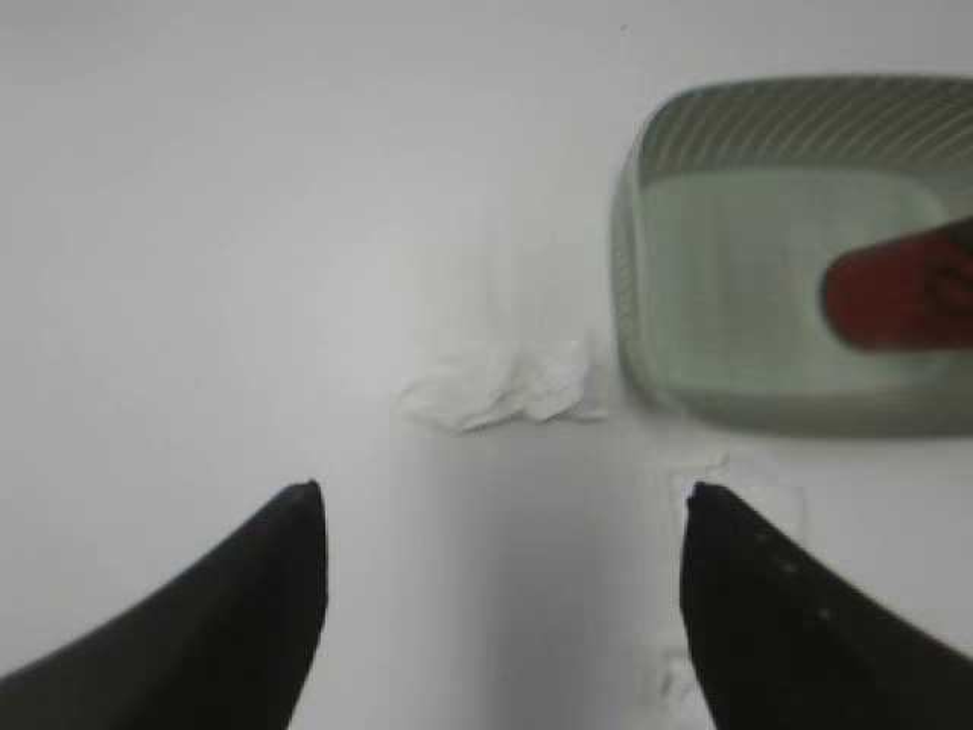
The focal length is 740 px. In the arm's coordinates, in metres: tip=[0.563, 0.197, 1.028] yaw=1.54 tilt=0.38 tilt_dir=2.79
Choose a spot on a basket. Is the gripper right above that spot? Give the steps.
Basket: at (639, 303)
Going straight down, the gripper lands at: (431, 409)
Error right in the picture ~ 0.106 m
Error up in the picture ~ 0.056 m
Picture right, in the arm's axes = (cos(yaw), sin(yaw)) = (cos(1.54), sin(1.54)) = (0.031, 1.000)
Picture up, in the arm's axes = (-sin(yaw), cos(yaw)) = (-1.000, 0.031)
Move = error right * picture right + error up * picture up = 0.106 * (0.031, 1.000) + 0.056 * (-1.000, 0.031) = (-0.053, 0.108) m
New position = tip + move = (0.563, 0.197) + (-0.053, 0.108) = (0.510, 0.305) m
Distance to move = sqrt((-0.053)**2 + 0.108**2) = 0.120 m
Lined up (within 0.02 m)? 0.120 >= 0.02, so no
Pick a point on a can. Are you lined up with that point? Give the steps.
Can: at (905, 297)
Going straight down, the gripper lands at: (431, 409)
Error right in the picture ~ 0.210 m
Error up in the picture ~ 0.058 m
Picture right, in the arm's axes = (cos(yaw), sin(yaw)) = (cos(1.54), sin(1.54)) = (0.031, 1.000)
Picture up, in the arm's axes = (-sin(yaw), cos(yaw)) = (-1.000, 0.031)
Move = error right * picture right + error up * picture up = 0.210 * (0.031, 1.000) + 0.058 * (-1.000, 0.031) = (-0.051, 0.212) m
New position = tip + move = (0.563, 0.197) + (-0.051, 0.212) = (0.512, 0.409) m
Distance to move = sqrt((-0.051)**2 + 0.212**2) = 0.218 m
Lined up (within 0.02 m)? 0.218 >= 0.02, so no
